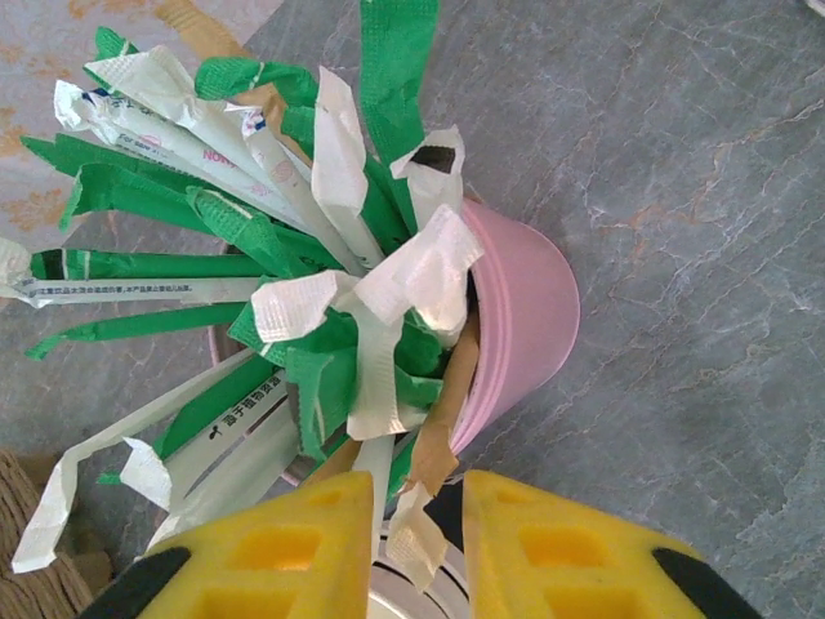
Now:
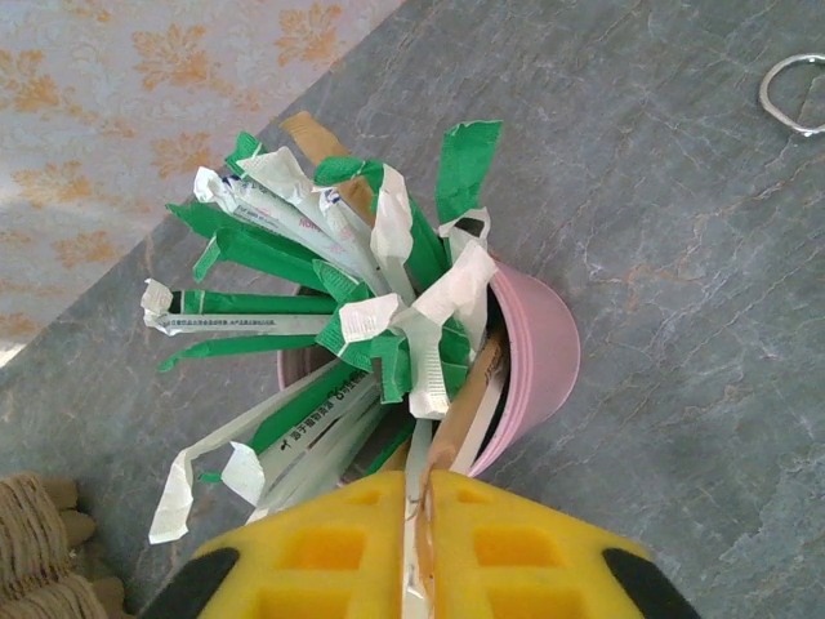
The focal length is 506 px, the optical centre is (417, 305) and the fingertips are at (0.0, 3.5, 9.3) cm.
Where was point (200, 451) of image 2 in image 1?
[93, 449]
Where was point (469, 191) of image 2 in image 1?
[404, 92]
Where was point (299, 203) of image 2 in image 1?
[194, 126]
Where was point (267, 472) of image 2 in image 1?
[179, 471]
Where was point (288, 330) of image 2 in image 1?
[209, 297]
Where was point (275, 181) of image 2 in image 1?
[152, 94]
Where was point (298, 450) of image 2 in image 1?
[232, 438]
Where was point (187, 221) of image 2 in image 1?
[48, 155]
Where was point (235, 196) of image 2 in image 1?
[108, 120]
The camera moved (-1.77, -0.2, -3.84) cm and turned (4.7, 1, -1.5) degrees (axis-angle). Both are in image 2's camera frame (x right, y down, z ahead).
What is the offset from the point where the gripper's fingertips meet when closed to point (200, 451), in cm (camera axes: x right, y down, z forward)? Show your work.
Same point in image 1: (93, 449)
Lens distortion: small
Without the rotation = (93, 449) rotated by (-4.7, -1, 1.5) degrees = (67, 488)
Disparity in x = 67 - 200 = -133 px
Pixels from centre = 67 - 417 = -350 px
Depth = (focal length × move right - pixels from centre × move ahead) / disparity = (506 × (-1.77) - (-350) × (-3.84)) / (-133) = (-895.62 - 1344) / (-133) = -2239.62 / (-133) = 16.8 cm
Right of the camera = (x - centre x) × depth / focal length = (200 - 417) × 16.8 / 506 = -7.2 cm
Down from the camera = (y - centre y) × depth / focal length = (451 - 305) × 16.8 / 506 = 4.8 cm
Offset = (right, down, depth) - fingertips = (-7.2, 4.8, 16.8) - (0.0, 3.5, 9.3) = (-7.2, 1.3, 7.5) cm
Is that point where the fingertips would close? no
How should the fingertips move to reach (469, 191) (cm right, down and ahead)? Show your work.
Same point in image 1: (404, 92)
Lens distortion: small
Without the rotation = (404, 92) rotated by (-4.7, -1, 1.5) degrees = (401, 139)
Disparity in x = 401 - 469 = -68 px
Pixels from centre = 401 - 417 = -16 px
Depth = (focal length × move right - pixels from centre × move ahead) / disparity = (506 × (-1.77) - (-16) × (-3.84)) / (-68) = (-895.62 - 61.44) / (-68) = -957.06 / (-68) = 14.1 cm
Right of the camera = (x - centre x) × depth / focal length = (469 - 417) × 14.1 / 506 = 1.4 cm
Down from the camera = (y - centre y) × depth / focal length = (191 - 305) × 14.1 / 506 = -3.2 cm
Offset = (right, down, depth) - fingertips = (1.4, -3.2, 14.1) - (0.0, 3.5, 9.3) = (1.4, -6.7, 4.8) cm
Is that point where the fingertips would close? no
